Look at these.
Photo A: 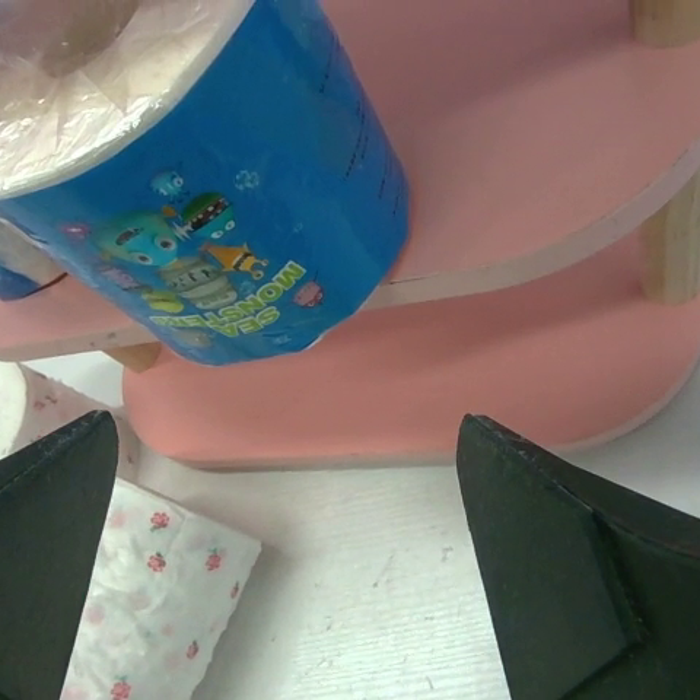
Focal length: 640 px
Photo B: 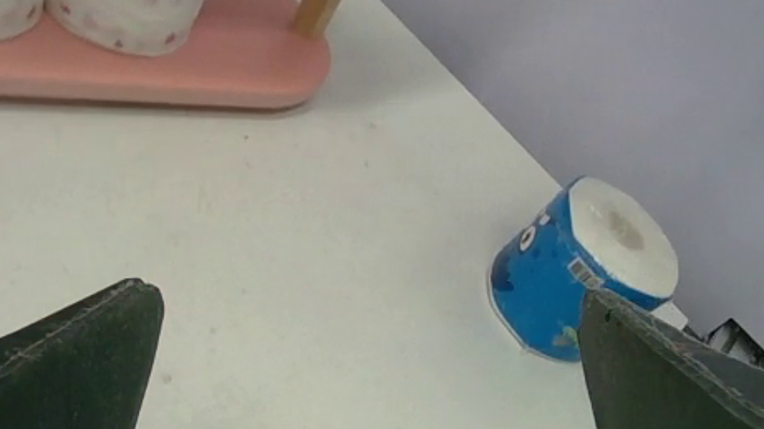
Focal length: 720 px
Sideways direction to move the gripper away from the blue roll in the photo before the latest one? right
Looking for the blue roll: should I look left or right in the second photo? right
